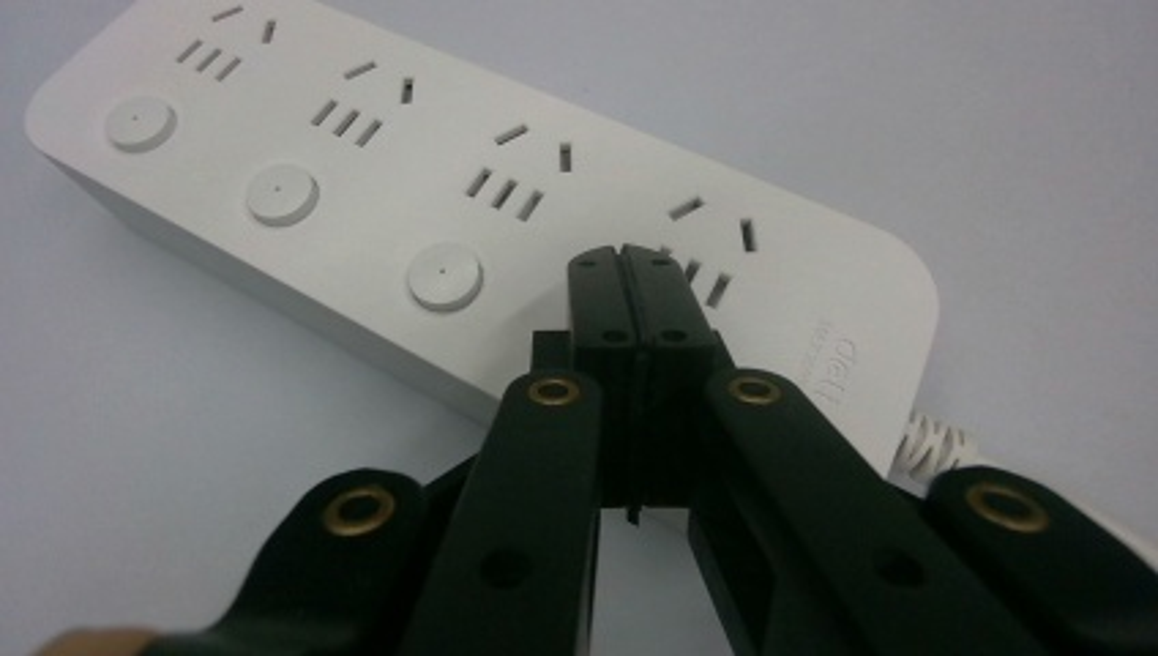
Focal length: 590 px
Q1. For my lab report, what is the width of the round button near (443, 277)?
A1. 1.4 cm

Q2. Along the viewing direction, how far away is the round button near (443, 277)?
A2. 11.4 cm

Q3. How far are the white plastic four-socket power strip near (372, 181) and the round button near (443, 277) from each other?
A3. 3.0 cm

